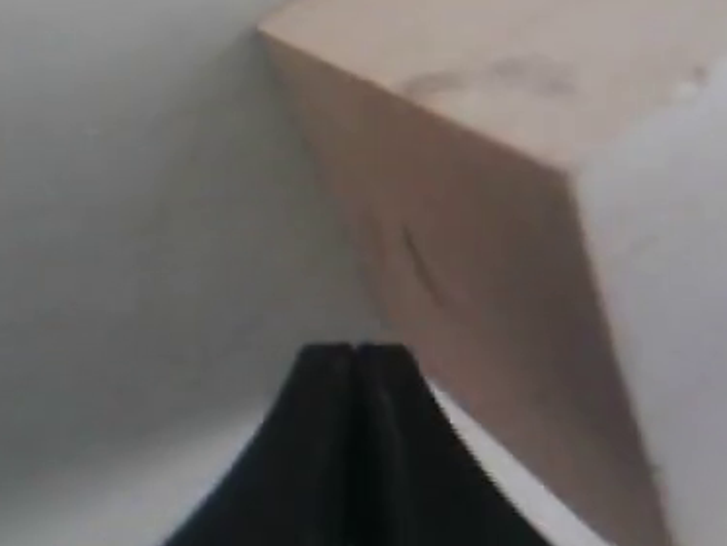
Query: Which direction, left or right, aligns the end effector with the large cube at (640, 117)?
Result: Right.
